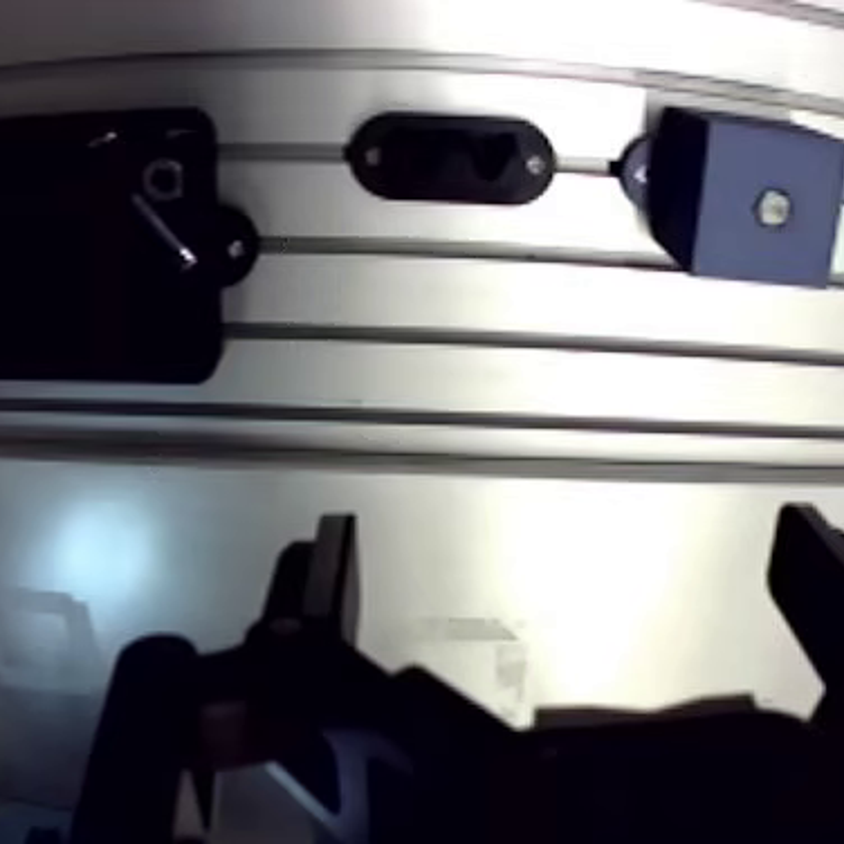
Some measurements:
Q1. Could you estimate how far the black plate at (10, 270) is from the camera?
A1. The black plate at (10, 270) sits about 43.8 cm away.

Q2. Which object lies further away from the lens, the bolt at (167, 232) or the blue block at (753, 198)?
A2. I think the bolt.

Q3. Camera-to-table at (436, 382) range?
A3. 48.3 cm from the camera.

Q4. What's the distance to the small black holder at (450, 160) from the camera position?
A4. It's about 41.5 cm away.

